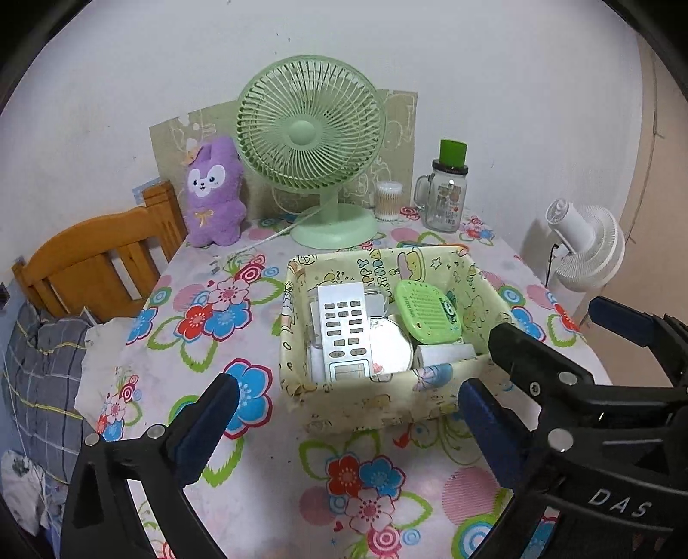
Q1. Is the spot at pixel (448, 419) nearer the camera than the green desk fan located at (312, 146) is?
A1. Yep.

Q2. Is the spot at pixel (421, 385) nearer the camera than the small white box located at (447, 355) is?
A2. Yep.

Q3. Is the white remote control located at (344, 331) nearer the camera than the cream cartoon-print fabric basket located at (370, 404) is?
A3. Nope.

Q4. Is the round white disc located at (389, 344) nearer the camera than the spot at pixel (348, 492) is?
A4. Nope.

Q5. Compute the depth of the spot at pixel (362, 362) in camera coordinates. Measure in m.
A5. I'd say 0.230 m.

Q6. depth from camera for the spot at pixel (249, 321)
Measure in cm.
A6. Its depth is about 33.5 cm.

